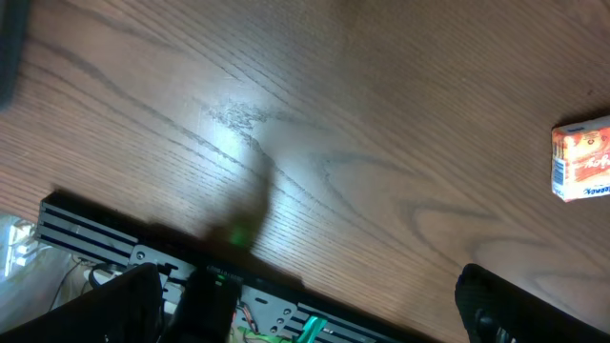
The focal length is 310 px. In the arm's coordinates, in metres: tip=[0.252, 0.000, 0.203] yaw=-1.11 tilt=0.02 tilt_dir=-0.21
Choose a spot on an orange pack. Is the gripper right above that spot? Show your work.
Orange pack: pixel (581, 139)
Where the gripper would land: (304, 108)
Offset right in the picture ≈ 0.250 m
Offset up in the picture ≈ -0.017 m
Picture right, in the arm's axes = (cos(yaw), sin(yaw)) = (cos(-1.11), sin(-1.11)) = (0.445, -0.896)
Picture up, in the arm's axes = (-sin(yaw), cos(yaw)) = (0.896, 0.445)
Move = offset right * picture right + offset up * picture up = 0.250 * (0.445, -0.896) + (-0.017) * (0.896, 0.445) = (0.096, -0.232) m
Target = tip + move = (0.252, 0.000) + (0.096, -0.232) = (0.348, -0.232) m
Length of the move = sqrt(0.096^2 + (-0.232)^2) = 0.251 m
Lined up (within 0.02 m)? 0.251 >= 0.02, so no
